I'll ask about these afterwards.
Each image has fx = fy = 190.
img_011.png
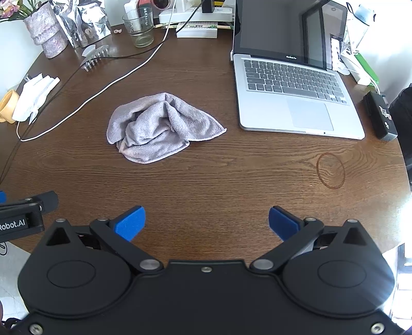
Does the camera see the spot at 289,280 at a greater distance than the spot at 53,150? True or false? False.
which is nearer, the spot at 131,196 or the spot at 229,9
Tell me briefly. The spot at 131,196, by the look of it.
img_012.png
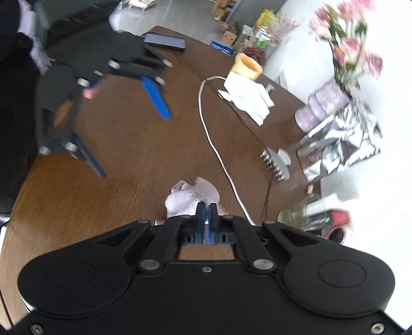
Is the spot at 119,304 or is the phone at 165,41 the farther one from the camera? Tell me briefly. Looks like the phone at 165,41.
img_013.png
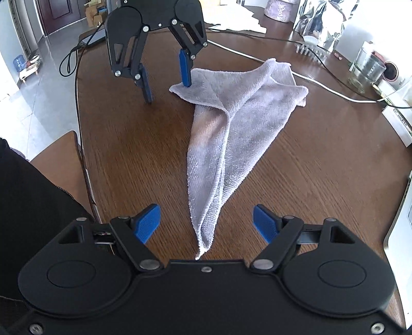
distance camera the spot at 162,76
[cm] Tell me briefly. About 28.2 cm.
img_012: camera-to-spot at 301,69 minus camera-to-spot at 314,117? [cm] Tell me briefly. Close to 37.4 cm.
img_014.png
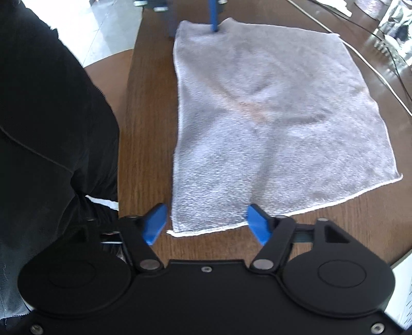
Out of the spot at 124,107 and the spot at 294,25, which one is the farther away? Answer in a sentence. The spot at 294,25 lies farther out.
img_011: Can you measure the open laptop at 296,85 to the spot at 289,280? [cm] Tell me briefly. Best guess: 43.7 cm.
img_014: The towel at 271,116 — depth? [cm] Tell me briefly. Roughly 19.4 cm.
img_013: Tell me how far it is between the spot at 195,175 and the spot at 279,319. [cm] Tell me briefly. Around 17.2 cm, point to point.
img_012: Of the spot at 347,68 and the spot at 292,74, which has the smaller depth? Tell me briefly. The spot at 347,68, it seems.
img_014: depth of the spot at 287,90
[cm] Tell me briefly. Estimated at 20.4 cm.
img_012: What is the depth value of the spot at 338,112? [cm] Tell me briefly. About 49.9 cm.
